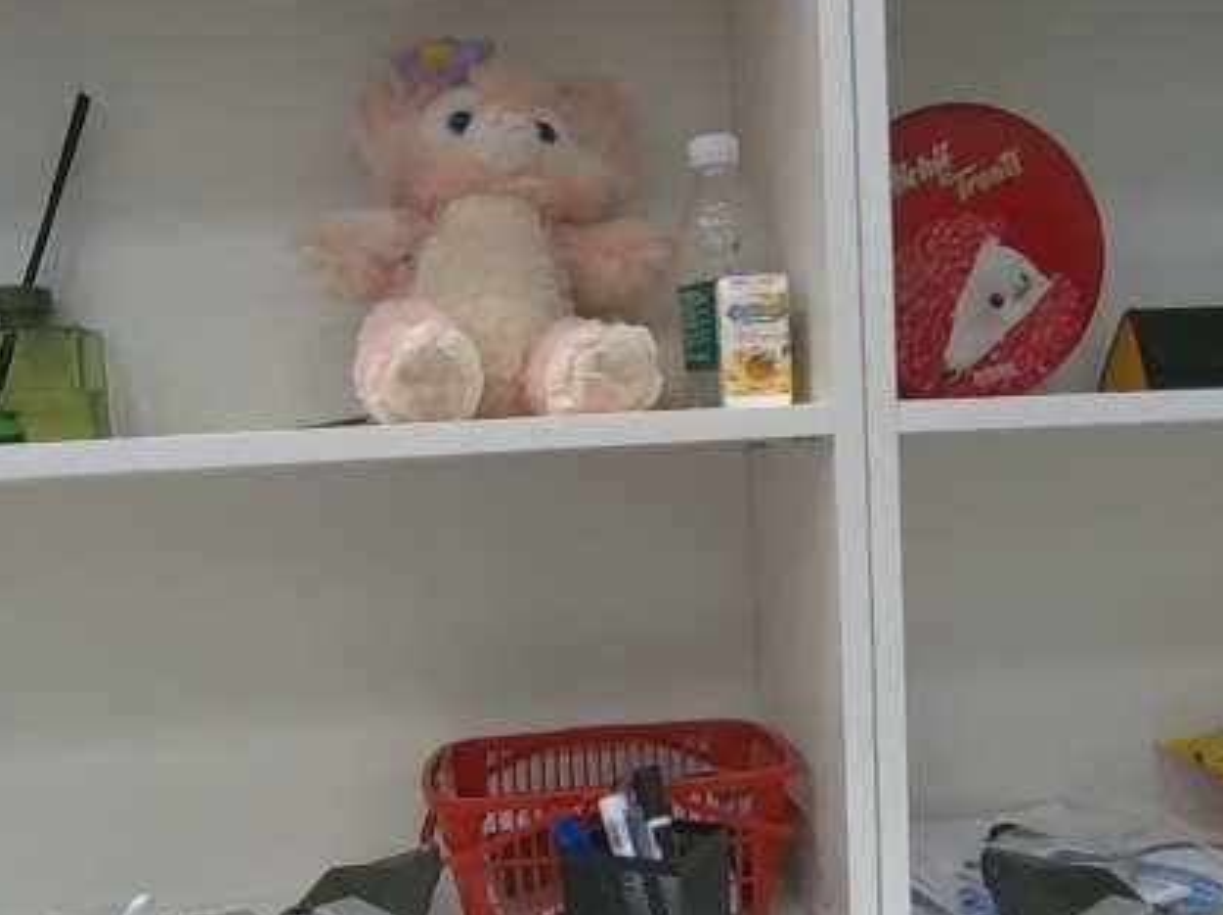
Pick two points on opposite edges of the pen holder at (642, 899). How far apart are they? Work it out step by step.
Real span ≈ 9.1 cm
Endpoints: (568, 902), (730, 896)
Span in pixels = √((730 - 568)² + (902 - 896)²) = 162 px
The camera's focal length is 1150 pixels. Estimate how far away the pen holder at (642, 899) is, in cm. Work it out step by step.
Distance from the camera = focal length · real span / span in pixels = 1150 · 9.1 / 162 = 64.6 cm
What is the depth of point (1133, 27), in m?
0.89
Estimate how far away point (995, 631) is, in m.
0.94
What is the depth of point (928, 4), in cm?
86.8
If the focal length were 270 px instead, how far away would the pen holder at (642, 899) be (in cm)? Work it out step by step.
Distance from the camera = focal length · real span / span in pixels = 270 · 9.1 / 162 = 15.2 cm
